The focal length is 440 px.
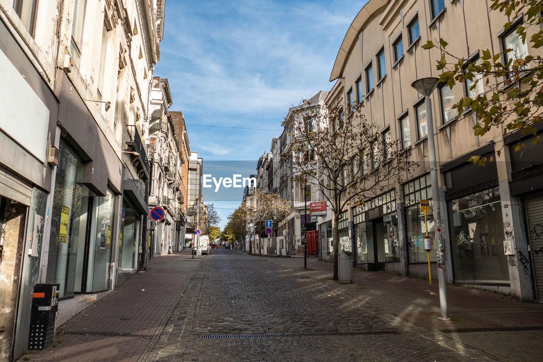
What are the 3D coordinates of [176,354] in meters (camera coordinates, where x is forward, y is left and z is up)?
(5.95, 1.28, -2.34)

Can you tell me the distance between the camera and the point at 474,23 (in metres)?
12.8

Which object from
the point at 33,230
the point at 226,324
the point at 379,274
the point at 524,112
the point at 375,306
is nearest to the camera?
the point at 524,112

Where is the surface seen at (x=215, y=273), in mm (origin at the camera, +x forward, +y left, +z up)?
(19078, 2431, -3981)

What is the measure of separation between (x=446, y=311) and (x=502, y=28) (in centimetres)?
749

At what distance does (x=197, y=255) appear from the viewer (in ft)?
128

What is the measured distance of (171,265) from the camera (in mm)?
24484

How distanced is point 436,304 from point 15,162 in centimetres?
882

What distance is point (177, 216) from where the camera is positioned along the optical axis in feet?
196

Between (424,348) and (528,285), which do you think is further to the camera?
(528,285)

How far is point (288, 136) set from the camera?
53938 millimetres

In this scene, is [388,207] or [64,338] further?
[388,207]

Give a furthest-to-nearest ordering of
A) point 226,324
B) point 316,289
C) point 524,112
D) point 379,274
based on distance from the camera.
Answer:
point 379,274 → point 316,289 → point 226,324 → point 524,112

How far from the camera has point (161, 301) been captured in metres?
10.7

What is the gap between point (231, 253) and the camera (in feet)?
198

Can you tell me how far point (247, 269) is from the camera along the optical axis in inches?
854

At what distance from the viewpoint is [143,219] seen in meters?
20.4

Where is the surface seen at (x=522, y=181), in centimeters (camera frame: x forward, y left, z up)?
(1058, -602, -1)

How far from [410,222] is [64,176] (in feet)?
43.5

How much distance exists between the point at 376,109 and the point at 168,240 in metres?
35.0

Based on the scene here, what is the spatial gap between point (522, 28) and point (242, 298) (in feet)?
28.1

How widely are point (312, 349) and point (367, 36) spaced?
1933 centimetres

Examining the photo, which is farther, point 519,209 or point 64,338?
point 519,209
